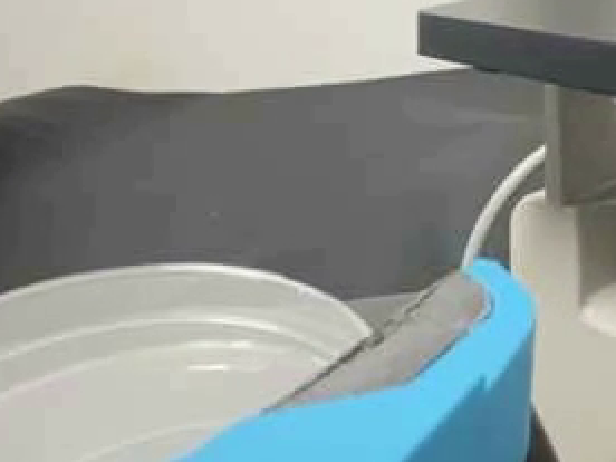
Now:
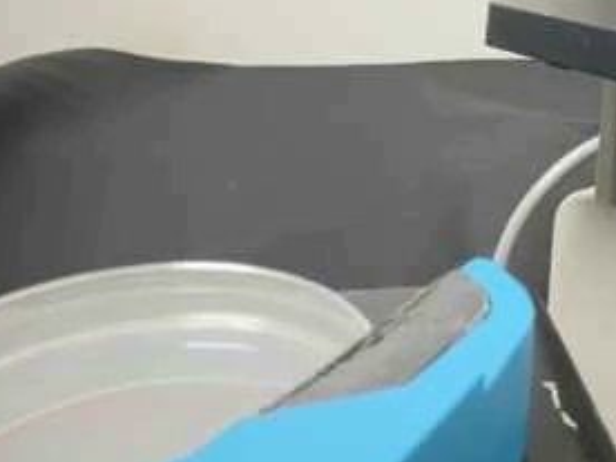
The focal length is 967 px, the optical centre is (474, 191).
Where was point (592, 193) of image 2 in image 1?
[542, 195]
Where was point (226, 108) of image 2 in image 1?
[206, 135]
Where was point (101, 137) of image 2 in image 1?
[82, 173]
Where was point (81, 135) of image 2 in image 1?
[62, 172]
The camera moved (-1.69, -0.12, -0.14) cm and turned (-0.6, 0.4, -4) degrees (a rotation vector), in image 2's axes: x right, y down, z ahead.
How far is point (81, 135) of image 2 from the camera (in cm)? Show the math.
Match in image 1: (62, 172)
Lens distortion: small
With the camera's turn undone = (62, 172) rotated by (0.6, -0.4, 4) degrees = (57, 133)
Disparity in x = 57 − 81 = -24 px
Pixels from centre = 57 − 474 = -417 px
Depth = (focal length × move right − pixels from centre × move ahead) ÷ disparity = (967 × (-1.69) − (-417) × (-0.14)) ÷ (-24) = (-1634.23 − 58.38) ÷ (-24) = -1692.61 ÷ (-24) = 70.5 cm
